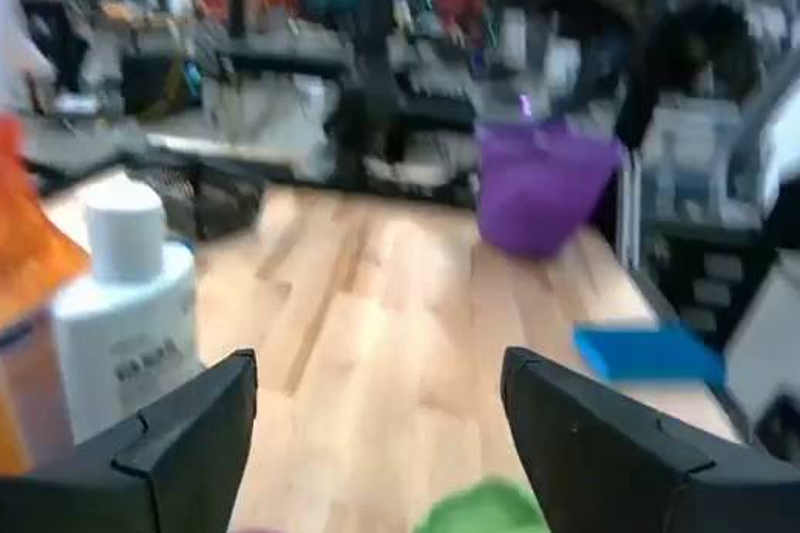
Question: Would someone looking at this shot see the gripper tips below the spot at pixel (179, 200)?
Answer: Yes

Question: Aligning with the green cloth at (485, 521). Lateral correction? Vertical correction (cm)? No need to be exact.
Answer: right 7, down 16

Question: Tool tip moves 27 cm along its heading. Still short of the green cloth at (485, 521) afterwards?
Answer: No

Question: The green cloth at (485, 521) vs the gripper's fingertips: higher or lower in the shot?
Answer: Lower

